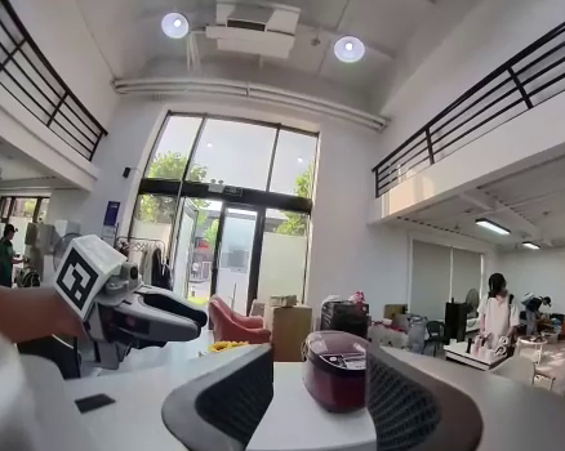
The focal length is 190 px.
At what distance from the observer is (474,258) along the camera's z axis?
3.949 metres

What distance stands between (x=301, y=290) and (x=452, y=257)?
4.150 meters

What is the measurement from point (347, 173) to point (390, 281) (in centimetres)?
249.8

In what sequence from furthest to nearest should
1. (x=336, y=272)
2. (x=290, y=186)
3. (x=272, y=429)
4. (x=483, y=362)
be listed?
(x=290, y=186)
(x=336, y=272)
(x=483, y=362)
(x=272, y=429)

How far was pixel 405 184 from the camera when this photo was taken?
105.57 inches

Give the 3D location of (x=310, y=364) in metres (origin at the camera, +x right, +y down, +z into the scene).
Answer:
(0.079, 0.470, 0.560)

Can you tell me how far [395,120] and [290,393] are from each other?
15.642 feet

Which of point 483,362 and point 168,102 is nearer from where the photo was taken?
point 483,362

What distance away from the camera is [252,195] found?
12.828 feet

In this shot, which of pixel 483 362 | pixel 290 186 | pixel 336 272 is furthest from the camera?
pixel 290 186

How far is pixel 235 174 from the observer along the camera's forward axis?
159.61 inches

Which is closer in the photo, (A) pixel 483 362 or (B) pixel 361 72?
(A) pixel 483 362

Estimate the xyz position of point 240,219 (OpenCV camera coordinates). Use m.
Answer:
(-0.807, -0.118, 3.827)

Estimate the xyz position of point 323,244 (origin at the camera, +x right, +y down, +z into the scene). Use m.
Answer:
(0.759, 0.346, 3.610)

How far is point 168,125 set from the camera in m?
4.171

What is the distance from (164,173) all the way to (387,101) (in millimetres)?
4869

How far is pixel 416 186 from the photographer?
244.1 centimetres

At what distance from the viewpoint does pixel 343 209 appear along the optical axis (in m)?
3.805

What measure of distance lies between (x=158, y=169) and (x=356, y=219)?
4254 millimetres

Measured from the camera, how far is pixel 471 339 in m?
1.206

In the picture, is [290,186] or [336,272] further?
[290,186]

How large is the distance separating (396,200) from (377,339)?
2337 mm

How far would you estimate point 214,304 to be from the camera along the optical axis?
188.0 centimetres
